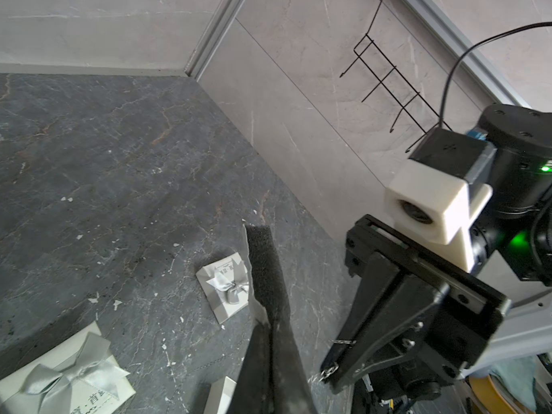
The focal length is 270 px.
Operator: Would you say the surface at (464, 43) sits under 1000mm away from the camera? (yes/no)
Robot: yes
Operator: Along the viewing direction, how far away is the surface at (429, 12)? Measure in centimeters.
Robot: 53.4
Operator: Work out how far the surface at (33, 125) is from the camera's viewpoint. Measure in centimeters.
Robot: 36.2
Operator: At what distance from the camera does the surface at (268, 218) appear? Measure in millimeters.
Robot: 604
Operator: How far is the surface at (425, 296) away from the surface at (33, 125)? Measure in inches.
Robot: 19.4
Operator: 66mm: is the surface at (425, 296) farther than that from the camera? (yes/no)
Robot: yes
